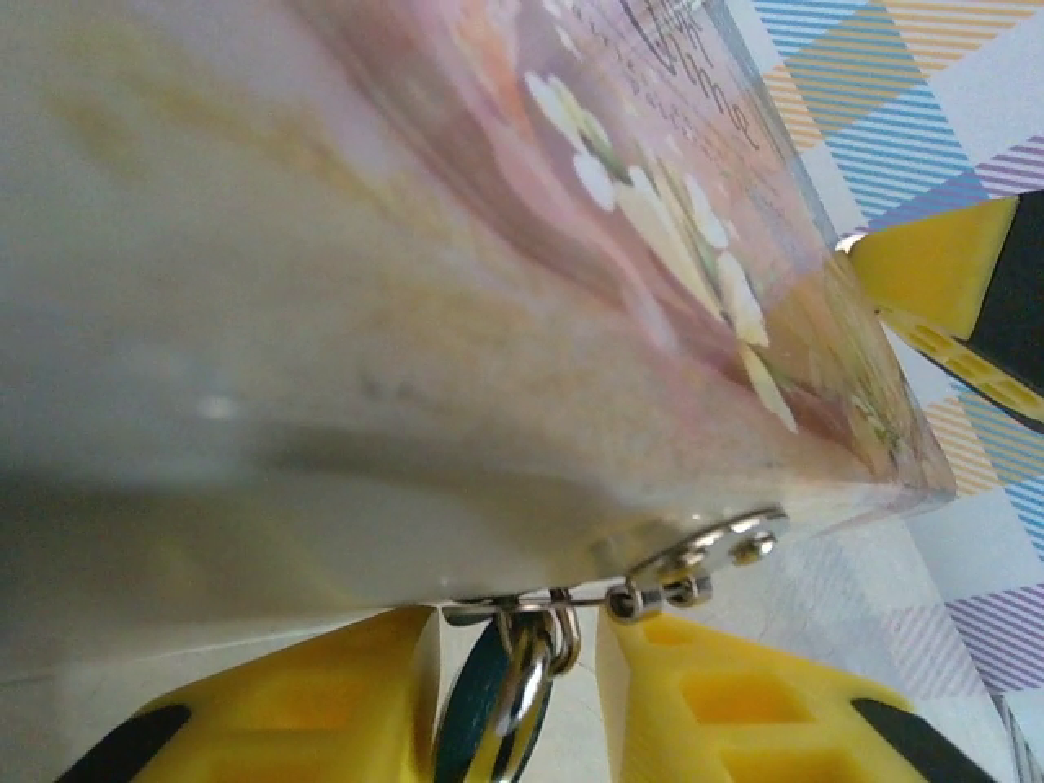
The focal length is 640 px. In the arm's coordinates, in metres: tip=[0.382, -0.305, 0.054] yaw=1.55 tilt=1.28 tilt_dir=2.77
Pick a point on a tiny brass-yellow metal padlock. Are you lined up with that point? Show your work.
Tiny brass-yellow metal padlock: at (519, 702)
Spot straight below the gripper: (518, 635)
Error right in the image ~ -0.005 m
Error up in the image ~ -0.010 m
Image right, in the arm's axes = (cos(yaw), sin(yaw)) = (cos(1.55), sin(1.55)) = (0.021, 1.000)
Image up, in the arm's axes = (-sin(yaw), cos(yaw)) = (-1.000, 0.021)
Move = error right * image right + error up * image up = -0.005 * (0.021, 1.000) + (-0.010) * (-1.000, 0.021) = (0.010, -0.005) m
New position = tip + move = (0.382, -0.305) + (0.010, -0.005) = (0.392, -0.310) m
Length of the move = sqrt(0.010**2 + (-0.005)**2) = 0.011 m
Lined up (within 0.02 m)? 0.011 < 0.02, so yes
